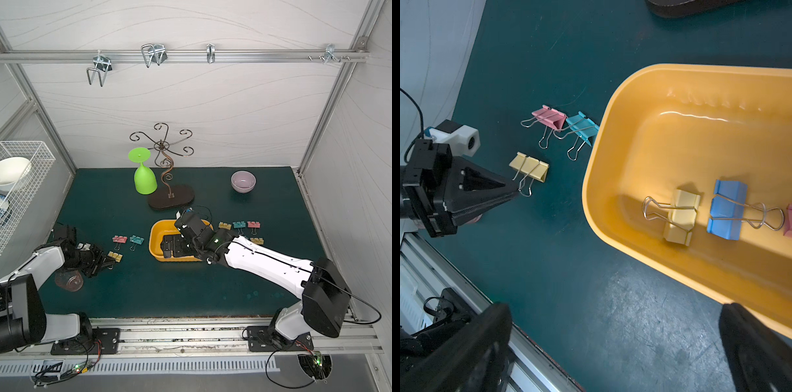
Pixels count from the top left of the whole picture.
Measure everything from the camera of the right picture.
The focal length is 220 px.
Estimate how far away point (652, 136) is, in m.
0.27
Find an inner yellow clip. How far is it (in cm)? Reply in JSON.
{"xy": [681, 218], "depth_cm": 23.3}
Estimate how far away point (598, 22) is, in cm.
34.2
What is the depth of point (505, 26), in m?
0.45
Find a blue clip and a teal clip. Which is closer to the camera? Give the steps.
Blue clip: at (727, 209), depth: about 21.4 cm
Teal clip: at (580, 128), depth: about 32.4 cm
Compare the depths: 21.4 < 32.4
Answer: blue clip
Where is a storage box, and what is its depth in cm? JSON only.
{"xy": [732, 152], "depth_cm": 23.1}
